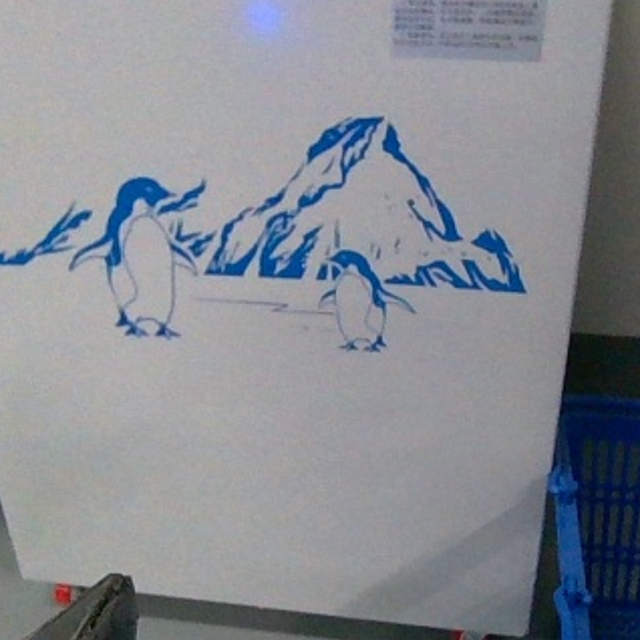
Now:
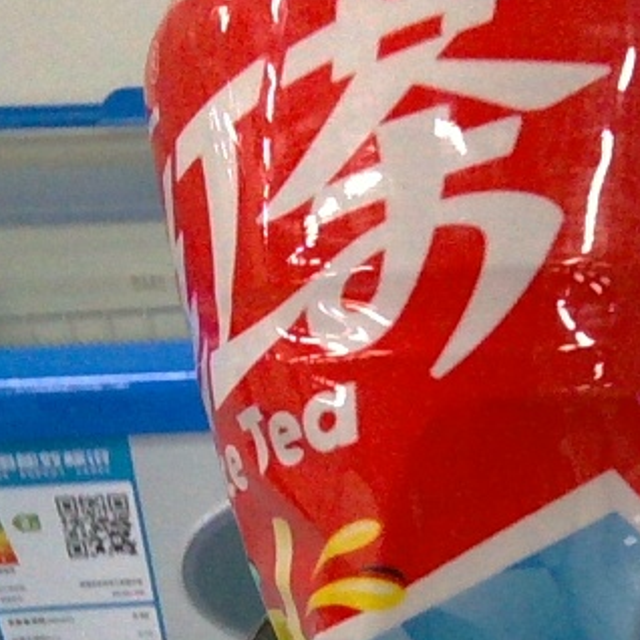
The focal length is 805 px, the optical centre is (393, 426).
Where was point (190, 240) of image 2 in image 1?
moved
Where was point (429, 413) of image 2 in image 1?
moved
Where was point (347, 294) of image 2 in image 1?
moved
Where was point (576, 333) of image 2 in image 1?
out of view
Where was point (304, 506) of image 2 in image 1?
moved
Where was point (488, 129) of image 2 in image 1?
out of view
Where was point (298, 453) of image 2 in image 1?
moved
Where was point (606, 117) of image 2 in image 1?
out of view
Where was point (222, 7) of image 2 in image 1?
moved
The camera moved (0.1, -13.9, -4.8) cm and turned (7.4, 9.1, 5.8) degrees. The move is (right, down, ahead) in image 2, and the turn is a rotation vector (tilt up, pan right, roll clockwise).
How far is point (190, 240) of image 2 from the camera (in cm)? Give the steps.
In image 1: it moved, so can't triangulate
Depth ≈ 7.2 cm
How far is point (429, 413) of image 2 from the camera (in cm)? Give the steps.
In image 1: it moved, so can't triangulate
Depth ≈ 6.3 cm
